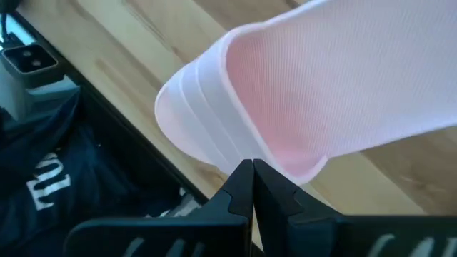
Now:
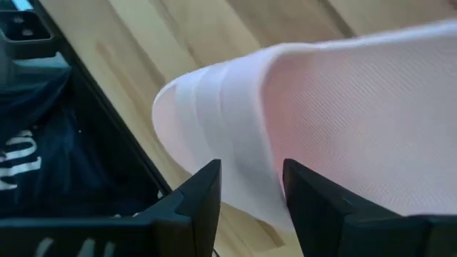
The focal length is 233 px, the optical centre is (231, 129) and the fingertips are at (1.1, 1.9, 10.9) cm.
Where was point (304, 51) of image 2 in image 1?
[256, 29]
